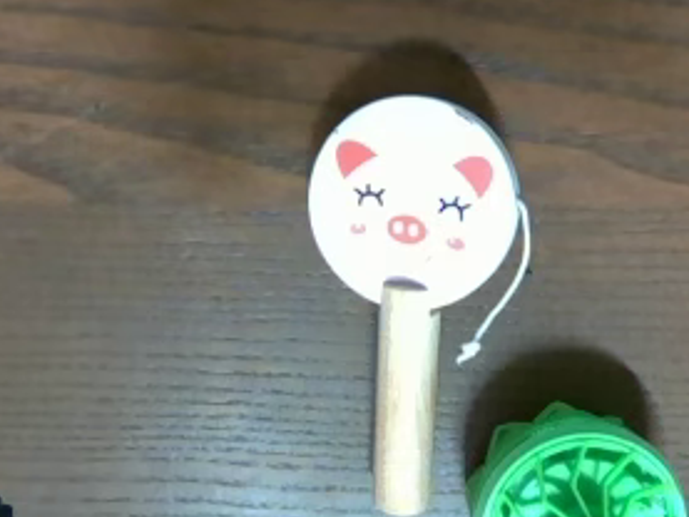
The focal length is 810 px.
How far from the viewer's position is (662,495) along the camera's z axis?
18.7 cm

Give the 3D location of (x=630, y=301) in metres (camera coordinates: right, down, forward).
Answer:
(0.075, 0.011, 0.207)

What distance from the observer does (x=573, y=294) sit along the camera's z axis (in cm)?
20.7

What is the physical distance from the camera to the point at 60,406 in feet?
0.709

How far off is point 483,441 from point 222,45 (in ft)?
0.400

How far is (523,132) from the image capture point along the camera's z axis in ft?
0.664

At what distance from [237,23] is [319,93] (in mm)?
26

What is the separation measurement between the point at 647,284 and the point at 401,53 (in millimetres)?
87

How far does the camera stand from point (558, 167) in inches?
7.99

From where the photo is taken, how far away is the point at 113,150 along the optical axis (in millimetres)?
207

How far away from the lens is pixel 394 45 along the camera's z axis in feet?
0.659

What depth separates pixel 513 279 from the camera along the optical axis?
0.207 m

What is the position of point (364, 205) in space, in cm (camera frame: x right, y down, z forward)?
(0.5, -1.3, 19.1)

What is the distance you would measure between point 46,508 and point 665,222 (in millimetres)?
180

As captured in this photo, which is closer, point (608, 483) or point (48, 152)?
point (608, 483)

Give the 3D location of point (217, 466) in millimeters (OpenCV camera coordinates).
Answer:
(-33, 55, 217)

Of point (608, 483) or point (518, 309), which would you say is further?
point (518, 309)

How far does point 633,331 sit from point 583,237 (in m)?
0.029

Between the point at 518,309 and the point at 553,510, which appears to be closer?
the point at 553,510

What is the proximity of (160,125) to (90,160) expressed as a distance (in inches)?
0.78

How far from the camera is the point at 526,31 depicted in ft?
0.653
